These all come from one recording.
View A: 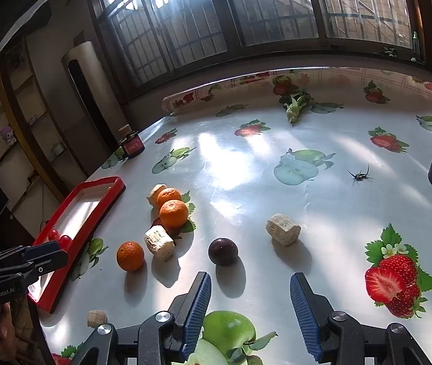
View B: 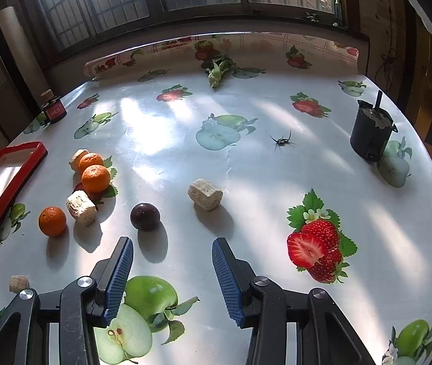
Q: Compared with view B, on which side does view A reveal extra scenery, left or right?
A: Left
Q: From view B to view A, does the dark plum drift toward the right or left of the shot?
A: Right
